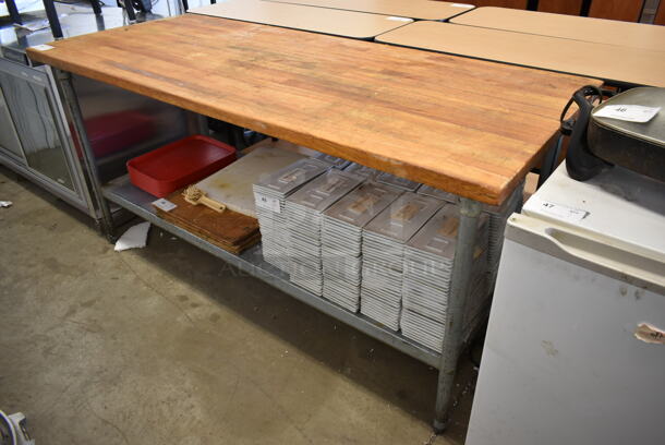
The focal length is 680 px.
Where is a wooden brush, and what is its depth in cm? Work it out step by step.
Pixel: (202, 199)
Opposite edges: (184, 190), (225, 209)
Size in pixels = √((225 − 184)² + (209 − 190)²) = 45 px
Real size ≈ 19.1 cm
Distance = focal length × real size ÷ size in pixels = 680 × 19.1 ÷ 45 = 288.6 cm
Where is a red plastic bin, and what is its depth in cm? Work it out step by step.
Pixel: (179, 164)
Opposite edges: (130, 179), (234, 148)
Size in pixels = √((234 − 130)² + (179 − 148)²) = 109 px
Real size ≈ 51.4 cm
Distance = focal length × real size ÷ size in pixels = 680 × 51.4 ÷ 109 = 320.7 cm
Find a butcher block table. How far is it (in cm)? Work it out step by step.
Pixel: (334, 119)
Opposite edges: (33, 49), (526, 171)
Size in pixels = √((526 − 33)² + (171 − 49)²) = 508 px
Real size ≈ 162.2 cm
Distance = focal length × real size ÷ size in pixels = 680 × 162.2 ÷ 508 = 217.1 cm
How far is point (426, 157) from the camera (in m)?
1.810
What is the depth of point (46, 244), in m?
3.287
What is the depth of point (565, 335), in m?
1.724
